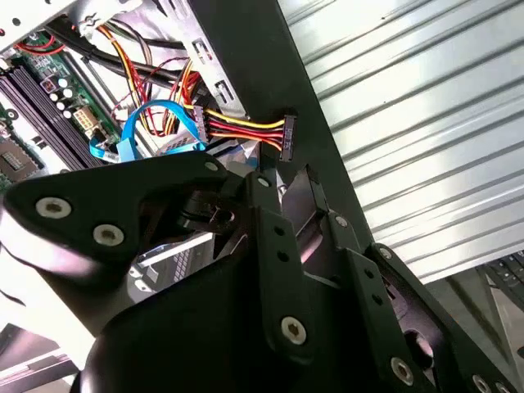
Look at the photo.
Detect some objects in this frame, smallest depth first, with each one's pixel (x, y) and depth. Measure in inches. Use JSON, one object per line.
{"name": "green computer motherboard", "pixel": [19, 161], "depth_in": 13.5}
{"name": "black keyboard", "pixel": [507, 273], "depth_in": 22.9}

